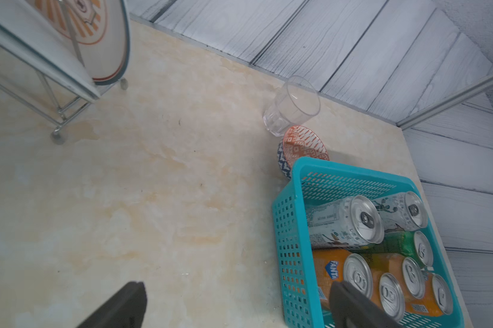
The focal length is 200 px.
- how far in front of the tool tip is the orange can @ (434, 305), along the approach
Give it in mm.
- Approximately 123 millimetres.
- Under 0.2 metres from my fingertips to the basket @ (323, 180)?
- nope
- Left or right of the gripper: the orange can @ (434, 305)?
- Going by the photo, right.
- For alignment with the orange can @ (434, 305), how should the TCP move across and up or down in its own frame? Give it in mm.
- The alignment correction needed for the orange can @ (434, 305) in the gripper's own frame is 310 millimetres to the right and 219 millimetres down.
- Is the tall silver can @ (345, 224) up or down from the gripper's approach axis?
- The gripper should go down.
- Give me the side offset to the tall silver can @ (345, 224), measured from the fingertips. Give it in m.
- That's 0.14 metres to the right.
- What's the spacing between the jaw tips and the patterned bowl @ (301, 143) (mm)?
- Something like 365 millimetres.
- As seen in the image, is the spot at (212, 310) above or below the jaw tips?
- The spot at (212, 310) appears below the jaw tips in the image.
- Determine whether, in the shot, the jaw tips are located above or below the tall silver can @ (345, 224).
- In the shot, the jaw tips are below the tall silver can @ (345, 224).
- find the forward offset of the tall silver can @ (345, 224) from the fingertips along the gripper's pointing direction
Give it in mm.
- 125 millimetres from the fingertips.
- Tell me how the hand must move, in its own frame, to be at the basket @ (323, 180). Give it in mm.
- Measured from the fingertips in the tool frame, the basket @ (323, 180) lies 157 millimetres to the right, 79 millimetres down and 235 millimetres forward.
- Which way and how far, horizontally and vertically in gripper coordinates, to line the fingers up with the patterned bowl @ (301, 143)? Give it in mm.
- It's 146 millimetres to the right and 51 millimetres down.
